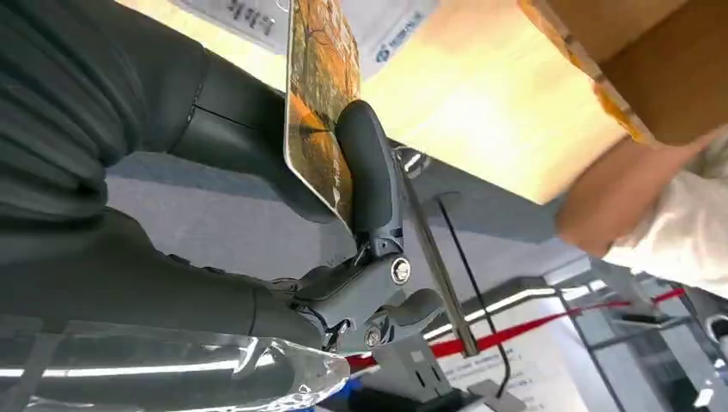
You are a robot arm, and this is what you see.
Estimate the camera's range to point column 633, row 83.
18.9 cm
Estimate the camera's range to point column 426, row 362.
109.6 cm
Estimate the camera's range to point column 711, row 104.
16.4 cm
Estimate the camera's range to point column 433, row 378.
107.2 cm
Estimate the camera's range to point column 362, row 17.
19.5 cm
